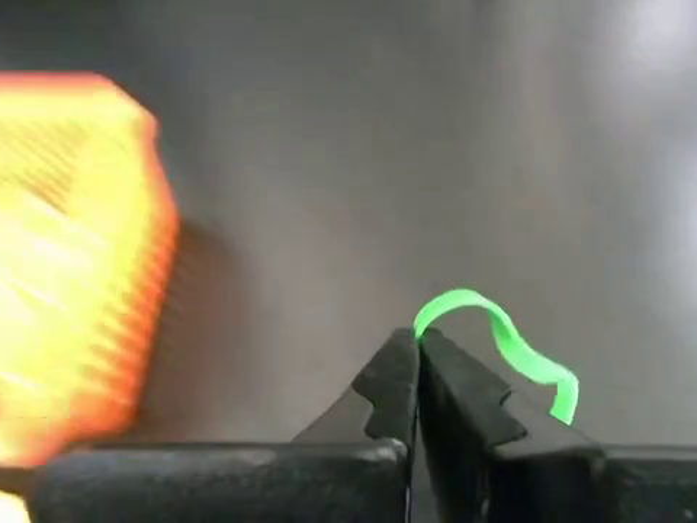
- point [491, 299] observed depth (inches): 7
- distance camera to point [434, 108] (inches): 8
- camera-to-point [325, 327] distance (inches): 7
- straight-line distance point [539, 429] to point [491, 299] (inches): 5
